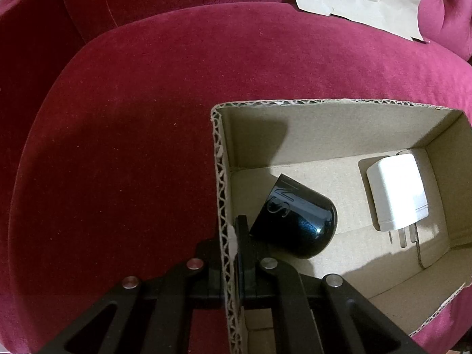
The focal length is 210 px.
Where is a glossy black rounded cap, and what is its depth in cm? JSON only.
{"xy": [295, 220], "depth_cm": 9.4}
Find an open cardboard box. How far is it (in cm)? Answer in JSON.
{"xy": [335, 123], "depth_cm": 9.8}
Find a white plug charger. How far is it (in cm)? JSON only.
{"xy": [397, 195], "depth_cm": 10.9}
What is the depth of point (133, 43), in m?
0.215
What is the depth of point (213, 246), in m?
0.087
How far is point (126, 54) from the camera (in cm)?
20.6
